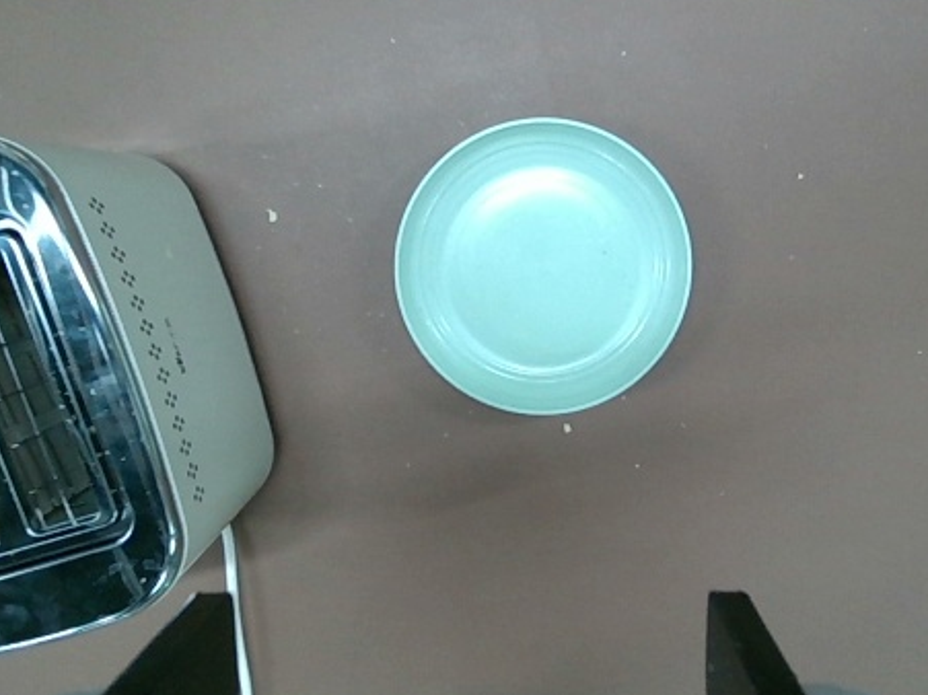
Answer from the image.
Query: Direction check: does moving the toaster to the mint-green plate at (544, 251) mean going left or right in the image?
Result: right
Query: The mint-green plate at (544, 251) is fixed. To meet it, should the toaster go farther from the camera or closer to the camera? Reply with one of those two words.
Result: farther
